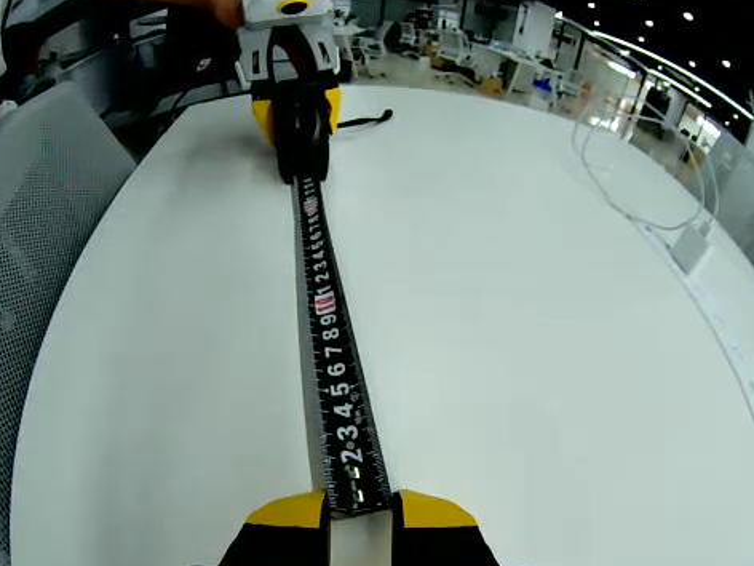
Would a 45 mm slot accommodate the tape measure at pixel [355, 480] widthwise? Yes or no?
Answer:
Yes.
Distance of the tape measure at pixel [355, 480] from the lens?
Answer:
I'd say 114 mm.
